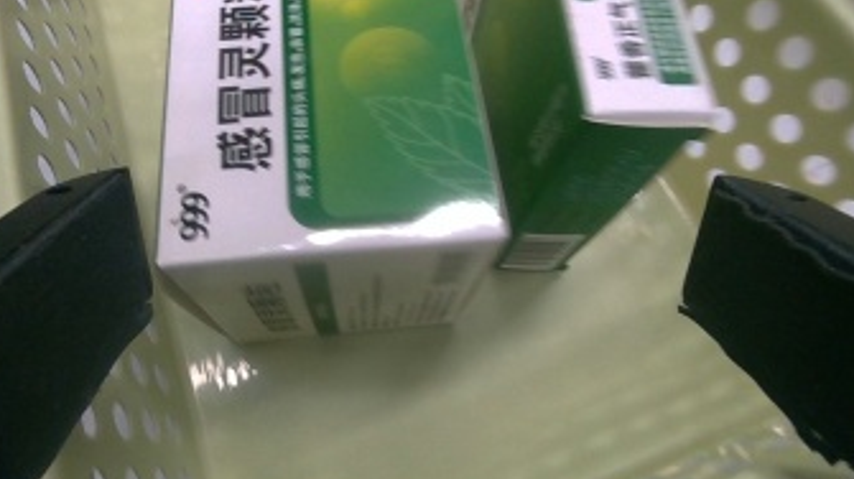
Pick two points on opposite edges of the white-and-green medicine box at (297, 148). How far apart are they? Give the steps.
Real size ≈ 7.5 cm
Endpoints: (164, 155), (487, 139)
Size in the image = √((487 - 164)² + (155 - 139)²) = 323 px
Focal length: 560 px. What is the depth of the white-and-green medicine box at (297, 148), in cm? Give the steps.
Distance = focal length × real size / size in the image = 560 × 7.5 / 323 = 13.0 cm
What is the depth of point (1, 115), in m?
0.129
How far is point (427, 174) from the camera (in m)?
0.127
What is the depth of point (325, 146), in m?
0.129
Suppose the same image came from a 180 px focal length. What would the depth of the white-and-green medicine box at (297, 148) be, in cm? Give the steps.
Distance = focal length × real size / size in the image = 180 × 7.5 / 323 = 4.2 cm
